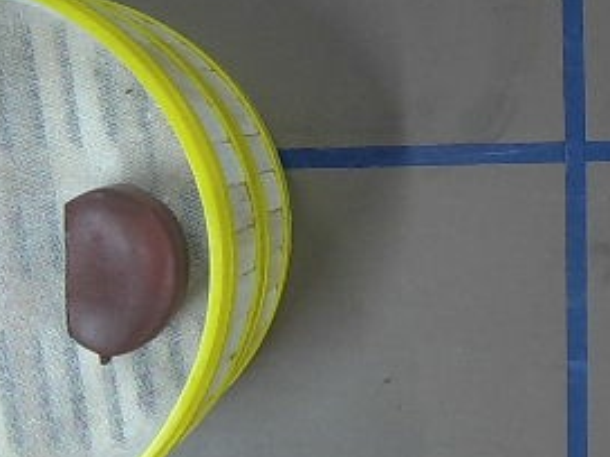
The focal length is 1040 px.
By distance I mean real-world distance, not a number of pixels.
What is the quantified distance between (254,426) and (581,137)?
212 mm

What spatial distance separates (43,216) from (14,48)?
6.7 centimetres

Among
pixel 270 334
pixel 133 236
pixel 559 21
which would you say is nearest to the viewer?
pixel 133 236

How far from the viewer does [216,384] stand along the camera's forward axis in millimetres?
420

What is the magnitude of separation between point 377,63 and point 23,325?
0.194 m

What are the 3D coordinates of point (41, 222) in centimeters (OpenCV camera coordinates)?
(-10.4, -0.2, 43.7)

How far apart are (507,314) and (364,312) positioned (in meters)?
0.069

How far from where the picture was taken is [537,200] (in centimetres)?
48.5

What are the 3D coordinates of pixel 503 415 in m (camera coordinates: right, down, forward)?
(0.096, 0.091, 0.498)

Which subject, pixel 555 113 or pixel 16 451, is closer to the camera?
pixel 16 451

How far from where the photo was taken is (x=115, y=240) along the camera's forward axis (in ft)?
1.347

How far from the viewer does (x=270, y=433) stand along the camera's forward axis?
20.37 inches

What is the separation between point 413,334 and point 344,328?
0.034 m

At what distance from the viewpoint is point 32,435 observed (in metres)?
0.443

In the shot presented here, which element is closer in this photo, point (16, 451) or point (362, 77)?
point (16, 451)

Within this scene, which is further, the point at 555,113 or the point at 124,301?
the point at 555,113

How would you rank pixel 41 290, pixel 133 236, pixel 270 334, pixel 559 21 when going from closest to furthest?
1. pixel 133 236
2. pixel 41 290
3. pixel 559 21
4. pixel 270 334

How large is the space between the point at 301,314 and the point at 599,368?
5.77 inches

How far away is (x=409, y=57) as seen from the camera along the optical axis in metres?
0.488

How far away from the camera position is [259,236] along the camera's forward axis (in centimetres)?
43.5

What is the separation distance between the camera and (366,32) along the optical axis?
49.0 centimetres

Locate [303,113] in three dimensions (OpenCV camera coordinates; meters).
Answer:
(0.000, -0.055, 0.499)

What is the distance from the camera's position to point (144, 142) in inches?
16.59
